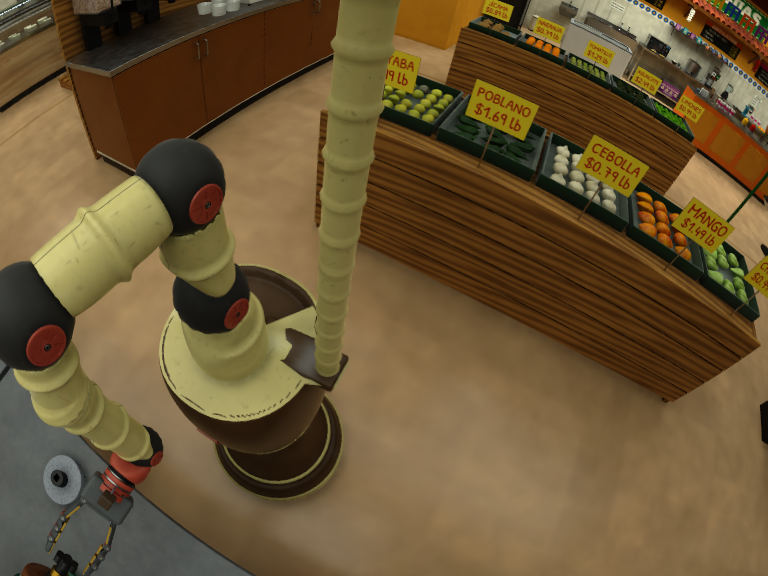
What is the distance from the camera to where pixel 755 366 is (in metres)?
2.27

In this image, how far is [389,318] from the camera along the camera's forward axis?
2.01 metres

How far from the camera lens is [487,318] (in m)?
2.11

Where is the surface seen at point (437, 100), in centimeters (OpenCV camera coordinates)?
(28.7, -100.6, 189.9)

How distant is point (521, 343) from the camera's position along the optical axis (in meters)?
2.04

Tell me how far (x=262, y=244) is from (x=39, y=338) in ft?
6.45

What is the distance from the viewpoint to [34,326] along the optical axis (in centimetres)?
24.4

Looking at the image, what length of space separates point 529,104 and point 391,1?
1296 mm

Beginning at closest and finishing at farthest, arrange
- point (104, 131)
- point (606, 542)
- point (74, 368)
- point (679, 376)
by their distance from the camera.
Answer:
1. point (74, 368)
2. point (606, 542)
3. point (679, 376)
4. point (104, 131)

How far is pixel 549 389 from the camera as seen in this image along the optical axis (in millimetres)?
1901

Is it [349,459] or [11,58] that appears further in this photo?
[11,58]

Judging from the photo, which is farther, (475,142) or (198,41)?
(198,41)

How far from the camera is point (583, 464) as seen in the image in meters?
1.67

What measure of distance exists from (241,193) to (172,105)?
2.726 feet

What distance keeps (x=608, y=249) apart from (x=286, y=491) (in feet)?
5.35

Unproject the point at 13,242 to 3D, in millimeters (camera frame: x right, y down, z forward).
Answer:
(-2606, -320, 1824)

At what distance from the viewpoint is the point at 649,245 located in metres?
1.49

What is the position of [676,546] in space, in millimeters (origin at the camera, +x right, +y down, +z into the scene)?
(1660, 1467, 1399)

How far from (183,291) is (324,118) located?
1390 millimetres

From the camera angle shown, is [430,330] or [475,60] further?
[475,60]

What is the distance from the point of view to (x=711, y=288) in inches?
56.45

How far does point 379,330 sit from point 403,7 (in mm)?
4702

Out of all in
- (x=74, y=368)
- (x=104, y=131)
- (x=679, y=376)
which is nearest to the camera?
(x=74, y=368)
